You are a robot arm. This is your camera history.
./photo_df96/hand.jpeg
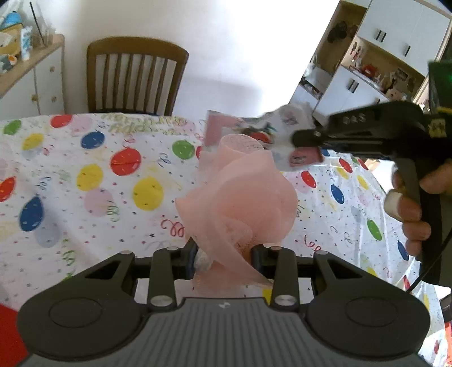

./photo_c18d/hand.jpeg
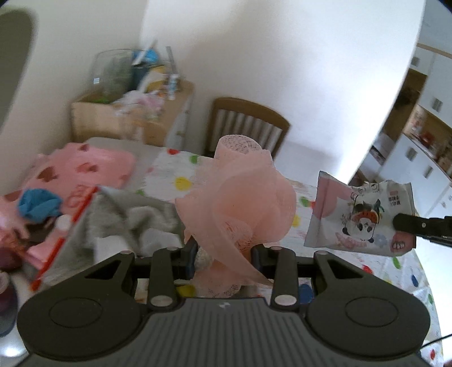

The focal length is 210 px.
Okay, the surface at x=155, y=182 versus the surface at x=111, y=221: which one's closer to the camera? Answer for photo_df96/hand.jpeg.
The surface at x=111, y=221.
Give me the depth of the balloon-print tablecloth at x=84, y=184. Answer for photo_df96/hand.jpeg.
22.1cm.
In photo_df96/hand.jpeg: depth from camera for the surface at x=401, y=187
12.4cm.
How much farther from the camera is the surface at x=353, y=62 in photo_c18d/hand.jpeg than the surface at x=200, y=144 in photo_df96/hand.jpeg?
58.1cm.
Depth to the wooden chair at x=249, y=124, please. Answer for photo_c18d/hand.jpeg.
120.0cm.
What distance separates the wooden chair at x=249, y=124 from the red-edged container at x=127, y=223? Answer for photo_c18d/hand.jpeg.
102.9cm.
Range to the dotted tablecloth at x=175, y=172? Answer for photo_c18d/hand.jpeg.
54.0cm.
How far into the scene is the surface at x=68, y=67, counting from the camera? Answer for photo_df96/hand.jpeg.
64.0cm.
